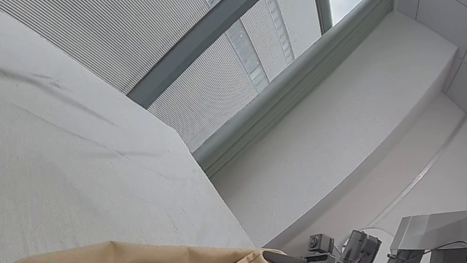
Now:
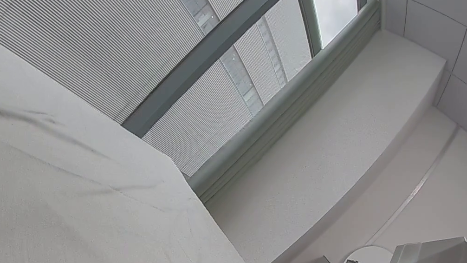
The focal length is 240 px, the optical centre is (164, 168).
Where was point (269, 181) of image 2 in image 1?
[274, 158]
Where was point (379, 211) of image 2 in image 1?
[382, 194]
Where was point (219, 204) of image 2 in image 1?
[223, 180]
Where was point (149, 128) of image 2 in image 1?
[153, 100]
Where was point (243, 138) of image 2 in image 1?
[250, 112]
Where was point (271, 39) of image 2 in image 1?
[279, 16]
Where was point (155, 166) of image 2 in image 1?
[160, 136]
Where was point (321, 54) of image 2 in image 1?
[331, 32]
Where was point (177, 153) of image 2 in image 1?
[181, 127]
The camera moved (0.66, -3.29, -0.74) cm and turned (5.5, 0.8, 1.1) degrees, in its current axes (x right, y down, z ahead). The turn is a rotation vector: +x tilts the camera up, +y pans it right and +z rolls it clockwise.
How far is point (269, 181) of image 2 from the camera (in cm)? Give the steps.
In image 1: (274, 158)
Lens distortion: too large to triangulate
Estimated depth ~ 199.1 cm
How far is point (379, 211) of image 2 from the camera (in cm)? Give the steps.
In image 1: (382, 194)
Lens distortion: too large to triangulate
Estimated depth ~ 194.7 cm
